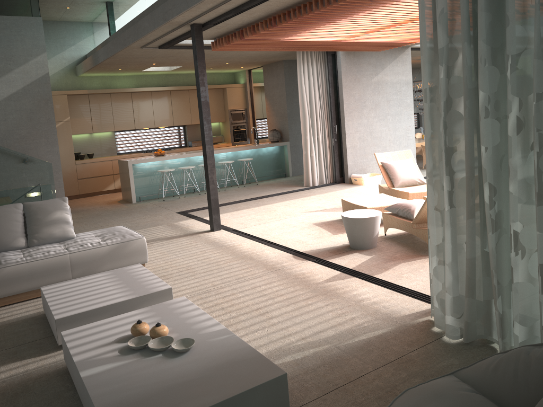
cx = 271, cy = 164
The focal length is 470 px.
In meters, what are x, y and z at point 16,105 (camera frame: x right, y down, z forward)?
(-4.70, -1.09, 8.65)

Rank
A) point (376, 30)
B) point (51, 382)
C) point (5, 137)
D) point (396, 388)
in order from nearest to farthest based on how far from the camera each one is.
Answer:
point (396, 388) < point (51, 382) < point (376, 30) < point (5, 137)

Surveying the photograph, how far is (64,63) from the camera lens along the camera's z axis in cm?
1150

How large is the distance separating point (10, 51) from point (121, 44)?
222 cm

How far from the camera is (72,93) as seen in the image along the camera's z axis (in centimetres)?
1106

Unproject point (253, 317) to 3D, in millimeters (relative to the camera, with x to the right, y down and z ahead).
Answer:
(-143, 1233, 3774)

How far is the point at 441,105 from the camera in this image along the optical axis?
3050 mm

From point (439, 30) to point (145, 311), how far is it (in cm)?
283

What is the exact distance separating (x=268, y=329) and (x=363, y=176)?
22.1 feet

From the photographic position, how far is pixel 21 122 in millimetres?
8706

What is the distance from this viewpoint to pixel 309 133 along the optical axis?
1011 cm

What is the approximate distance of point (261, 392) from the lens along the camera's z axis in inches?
93.9

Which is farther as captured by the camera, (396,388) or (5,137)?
(5,137)

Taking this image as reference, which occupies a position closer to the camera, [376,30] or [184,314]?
[184,314]

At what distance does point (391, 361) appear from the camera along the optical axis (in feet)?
9.68

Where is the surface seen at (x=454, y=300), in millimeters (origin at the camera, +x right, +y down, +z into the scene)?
(1212, 904, 3100)

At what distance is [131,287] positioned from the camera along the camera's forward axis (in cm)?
398

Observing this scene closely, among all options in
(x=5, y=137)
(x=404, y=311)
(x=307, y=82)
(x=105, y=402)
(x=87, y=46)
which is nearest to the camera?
(x=105, y=402)

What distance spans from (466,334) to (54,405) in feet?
8.52

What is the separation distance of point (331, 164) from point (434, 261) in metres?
7.20

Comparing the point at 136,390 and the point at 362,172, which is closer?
the point at 136,390

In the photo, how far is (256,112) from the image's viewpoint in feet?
46.0

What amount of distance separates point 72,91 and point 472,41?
400 inches
